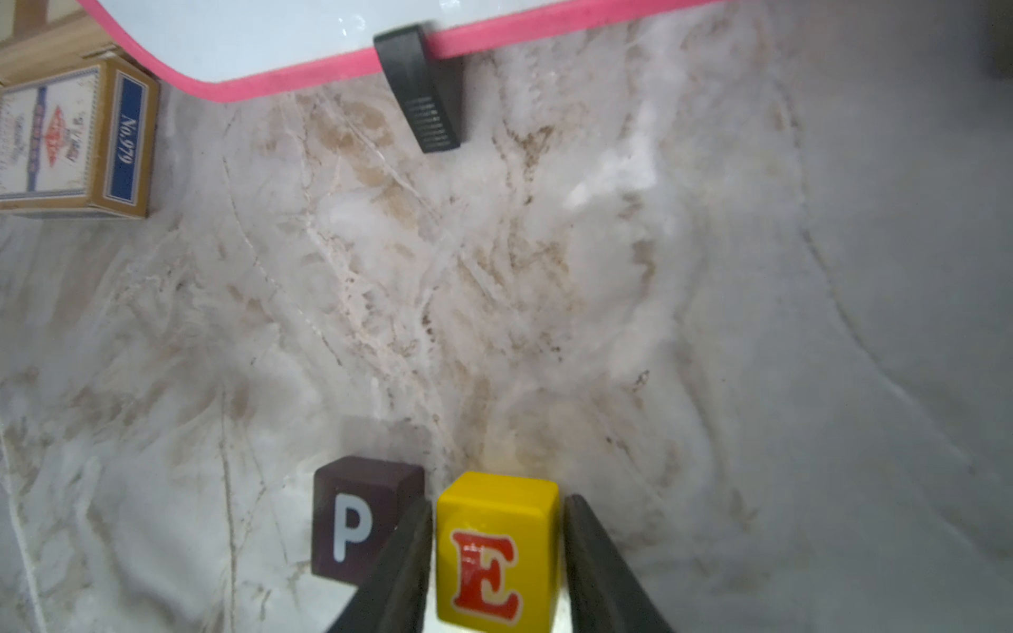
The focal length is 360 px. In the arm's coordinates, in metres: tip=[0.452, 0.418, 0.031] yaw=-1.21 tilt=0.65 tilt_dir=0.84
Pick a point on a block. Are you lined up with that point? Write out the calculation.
Block: at (364, 491)
Where the gripper would land, going straight down: (501, 517)
Offset right in the image ≈ -0.039 m
Offset up in the image ≈ 0.003 m
Image right, in the arm's axes = (cos(yaw), sin(yaw)) = (cos(-1.21), sin(-1.21)) = (0.353, -0.936)
Image up, in the arm's axes = (-sin(yaw), cos(yaw)) = (0.936, 0.353)
Move = offset right × image right + offset up × image up = -0.039 × (0.353, -0.936) + 0.003 × (0.936, 0.353) = (-0.011, 0.038) m
Goal = tip + move = (0.452, 0.418) + (-0.011, 0.038) = (0.441, 0.456) m
Distance to move = √((-0.011)² + 0.038²) = 0.040 m
Lined up (within 0.02 m)? 0.040 ≥ 0.02, so no
